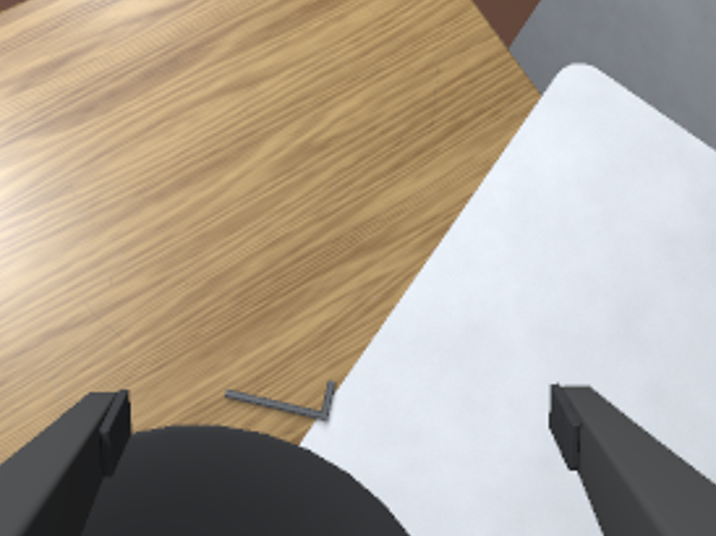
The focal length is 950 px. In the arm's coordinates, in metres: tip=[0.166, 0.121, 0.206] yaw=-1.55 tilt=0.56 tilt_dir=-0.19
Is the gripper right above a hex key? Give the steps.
Hex key: at (286, 406)
Where the gripper would land: (264, 463)
Offset right in the image ≈ 0.010 m
Offset up in the image ≈ 0.026 m
Image right, in the arm's axes = (cos(yaw), sin(yaw)) = (cos(-1.55), sin(-1.55)) = (0.021, -1.000)
Image up, in the arm's axes = (-sin(yaw), cos(yaw)) = (1.000, 0.021)
Move = offset right × image right + offset up × image up = 0.010 × (0.021, -1.000) + 0.026 × (1.000, 0.021) = (0.026, -0.009) m
Target = tip + move = (0.166, 0.121) + (0.026, -0.009) = (0.192, 0.112) m
Distance to move = √(0.026² + (-0.009)²) = 0.028 m
Lined up (within 0.02 m)? 0.028 ≥ 0.02, so no
